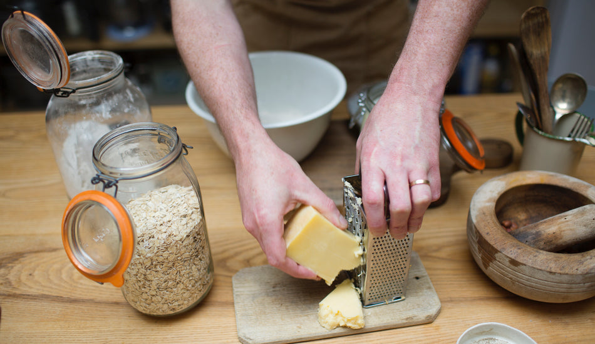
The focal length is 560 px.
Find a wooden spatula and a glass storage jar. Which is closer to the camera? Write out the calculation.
Wooden spatula: at (539, 57), depth ≈ 71.3 cm
Glass storage jar: at (143, 221), depth ≈ 57.3 cm
Compare the depths: 57.3 < 71.3
Answer: glass storage jar
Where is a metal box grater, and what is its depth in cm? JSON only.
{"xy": [376, 253], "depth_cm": 60.0}
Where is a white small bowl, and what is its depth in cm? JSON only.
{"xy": [287, 100], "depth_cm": 93.0}
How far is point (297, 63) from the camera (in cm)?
89.7
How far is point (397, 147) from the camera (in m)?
0.576
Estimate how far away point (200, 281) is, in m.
0.628
